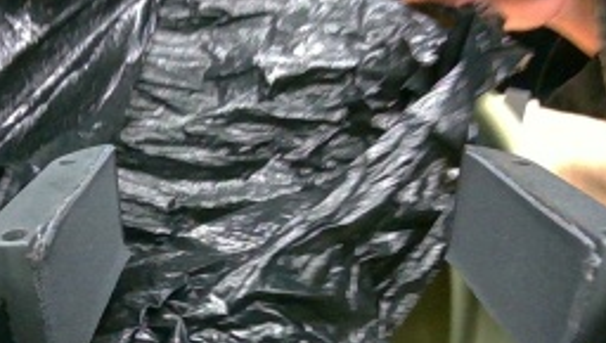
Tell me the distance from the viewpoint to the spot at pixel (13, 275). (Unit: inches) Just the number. 3
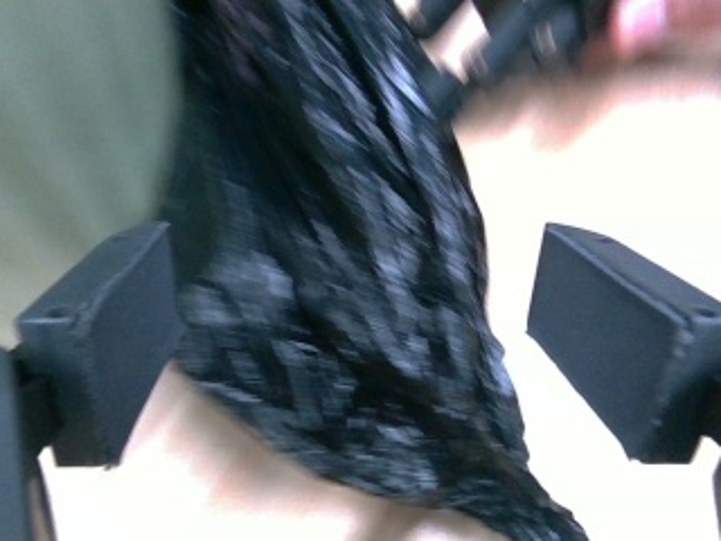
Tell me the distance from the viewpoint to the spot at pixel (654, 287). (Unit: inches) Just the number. 3
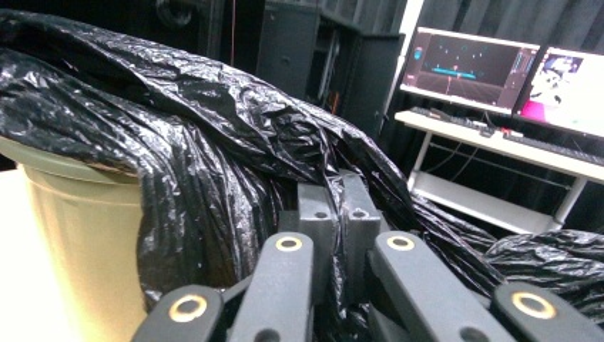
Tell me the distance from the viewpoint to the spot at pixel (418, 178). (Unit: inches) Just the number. 75
